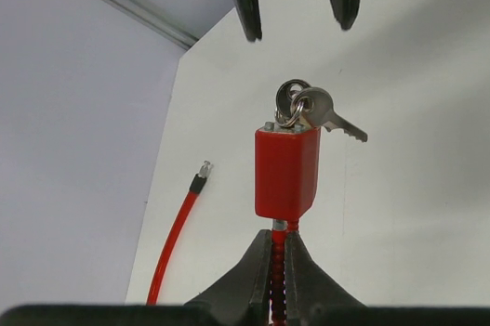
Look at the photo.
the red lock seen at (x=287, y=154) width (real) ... 0.9 inches
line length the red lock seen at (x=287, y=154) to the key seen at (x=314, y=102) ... 0.8 inches
